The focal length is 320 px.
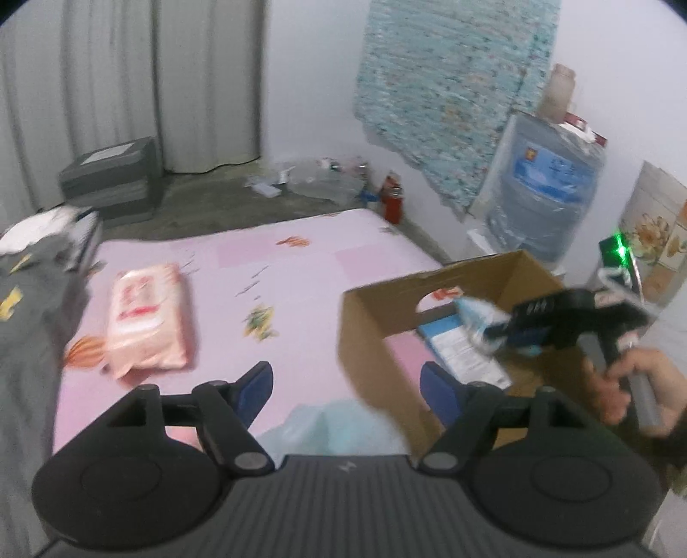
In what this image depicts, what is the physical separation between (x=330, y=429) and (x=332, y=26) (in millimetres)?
2059

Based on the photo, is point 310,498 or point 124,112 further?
point 124,112

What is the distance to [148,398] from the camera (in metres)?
0.079

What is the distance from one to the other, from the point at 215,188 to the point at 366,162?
3.212ft

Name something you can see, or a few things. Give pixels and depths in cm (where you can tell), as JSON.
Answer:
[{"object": "cardboard box", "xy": [378, 335], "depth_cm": 28.0}, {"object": "pale plastic bag", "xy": [326, 425], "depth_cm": 22.6}, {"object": "water jug", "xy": [545, 202]}, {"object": "grey blanket", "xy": [30, 309]}]

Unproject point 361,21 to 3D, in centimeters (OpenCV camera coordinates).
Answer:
(8.6, -162.9, 140.8)

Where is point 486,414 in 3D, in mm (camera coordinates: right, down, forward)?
(39, 34, 79)

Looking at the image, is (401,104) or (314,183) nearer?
(401,104)

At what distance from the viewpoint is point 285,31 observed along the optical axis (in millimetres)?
1385

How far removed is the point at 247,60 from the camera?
161.3 cm

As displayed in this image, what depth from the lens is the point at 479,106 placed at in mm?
978

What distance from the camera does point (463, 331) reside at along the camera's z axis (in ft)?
1.346

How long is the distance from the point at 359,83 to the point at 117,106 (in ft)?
5.329

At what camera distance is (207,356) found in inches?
14.95

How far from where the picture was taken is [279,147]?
1.918 metres

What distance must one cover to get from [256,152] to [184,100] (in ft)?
2.230

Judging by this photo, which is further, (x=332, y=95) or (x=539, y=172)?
(x=332, y=95)

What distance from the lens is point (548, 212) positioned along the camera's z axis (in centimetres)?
65.6
